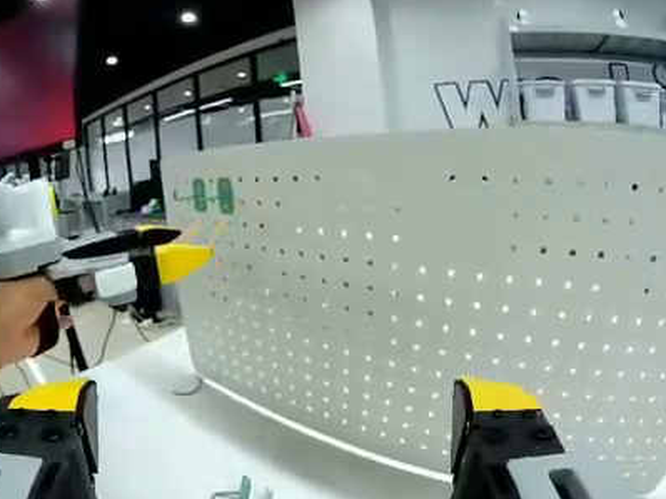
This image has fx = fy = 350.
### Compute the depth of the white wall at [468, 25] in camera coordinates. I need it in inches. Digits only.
85.5

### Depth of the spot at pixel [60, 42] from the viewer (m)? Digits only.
0.419

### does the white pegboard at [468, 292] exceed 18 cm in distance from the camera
yes

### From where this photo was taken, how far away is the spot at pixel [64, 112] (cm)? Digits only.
45.7

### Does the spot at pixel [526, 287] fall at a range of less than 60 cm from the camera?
yes

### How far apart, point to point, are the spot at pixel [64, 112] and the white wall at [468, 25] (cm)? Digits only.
273.5

